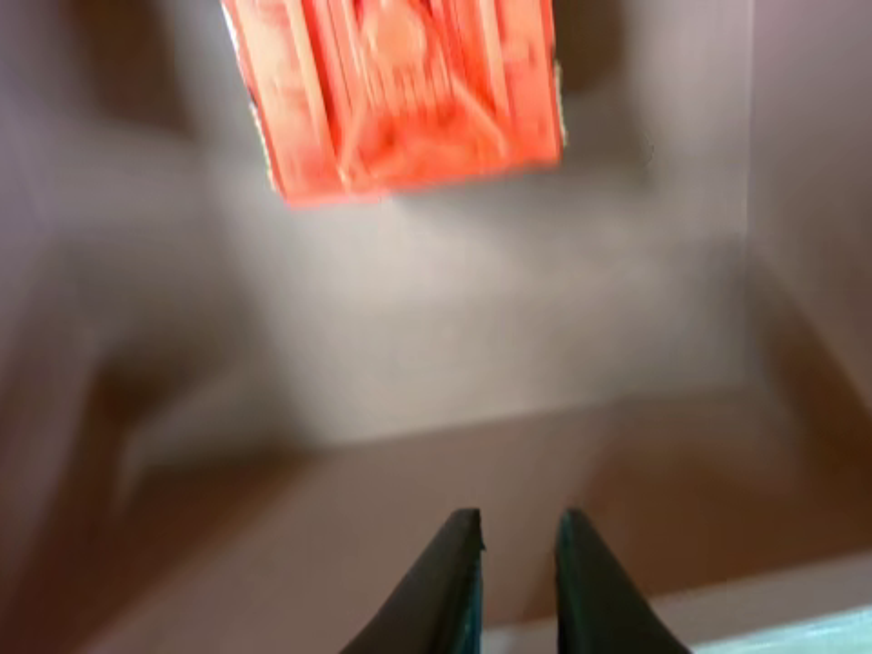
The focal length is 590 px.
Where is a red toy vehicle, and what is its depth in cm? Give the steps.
Position in the image: (404, 91)
Edge pixels: (256, 102), (554, 78)
Apparent size = √((554 - 256)² + (102 - 78)²) = 299 px
True size ≈ 4.1 cm
Distance = focal length · true size / apparent size = 590 · 4.1 / 299 = 8.1 cm
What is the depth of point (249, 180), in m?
0.148
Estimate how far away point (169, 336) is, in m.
0.158
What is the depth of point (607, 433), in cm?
17.3
